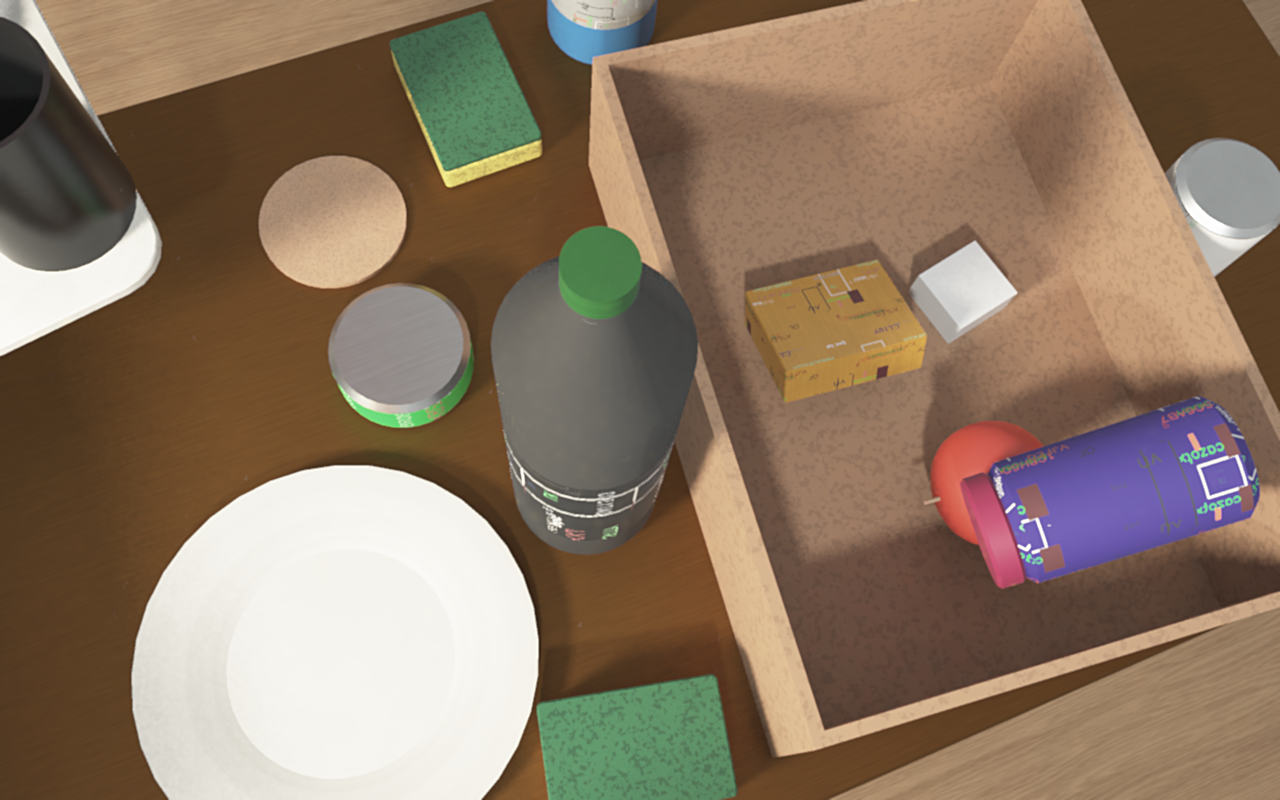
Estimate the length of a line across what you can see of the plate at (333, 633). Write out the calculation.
Actual size ≈ 22.3 cm
Edges: (139, 633), (536, 633)
Size in pixels = 536 - 139 = 397 px
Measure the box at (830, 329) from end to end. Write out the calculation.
Actual size ≈ 9.6 cm
Edges: (758, 349), (910, 309)
Size in pixels = √((910 - 758)² + (349 - 309)²) = 157 px
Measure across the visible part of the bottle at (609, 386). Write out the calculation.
Actual size ≈ 8.2 cm
Edges: (500, 405), (693, 373)
Size in pixels = √((693 - 500)² + (405 - 373)²) = 196 px
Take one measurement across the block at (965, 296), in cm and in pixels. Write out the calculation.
Actual size ≈ 4.7 cm
Edges: (939, 263), (984, 320)
Size in pixels = √((984 - 939)² + (320 - 263)²) = 73 px
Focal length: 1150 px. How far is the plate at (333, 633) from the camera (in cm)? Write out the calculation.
Distance from the camera = focal length · actual size / size in pixels = 1150 · 22.3 / 397 = 64.6 cm
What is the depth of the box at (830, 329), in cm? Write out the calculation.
Distance from the camera = focal length · actual size / size in pixels = 1150 · 9.6 / 157 = 70.3 cm
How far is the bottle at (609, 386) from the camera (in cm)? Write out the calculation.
Distance from the camera = focal length · actual size / size in pixels = 1150 · 8.2 / 196 = 48.1 cm
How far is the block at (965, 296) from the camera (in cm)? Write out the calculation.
Distance from the camera = focal length · actual size / size in pixels = 1150 · 4.7 / 73 = 74.0 cm
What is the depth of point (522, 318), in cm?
46.2
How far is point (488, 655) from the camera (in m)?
0.661
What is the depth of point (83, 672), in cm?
65.5
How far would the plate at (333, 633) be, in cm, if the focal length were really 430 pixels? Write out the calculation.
Distance from the camera = focal length · actual size / size in pixels = 430 · 22.3 / 397 = 24.2 cm
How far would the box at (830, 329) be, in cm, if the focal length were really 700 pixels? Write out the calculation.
Distance from the camera = focal length · actual size / size in pixels = 700 · 9.6 / 157 = 42.8 cm
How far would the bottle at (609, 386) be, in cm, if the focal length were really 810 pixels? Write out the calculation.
Distance from the camera = focal length · actual size / size in pixels = 810 · 8.2 / 196 = 33.9 cm
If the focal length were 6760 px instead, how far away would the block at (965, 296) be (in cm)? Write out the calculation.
Distance from the camera = focal length · actual size / size in pixels = 6760 · 4.7 / 73 = 435.2 cm
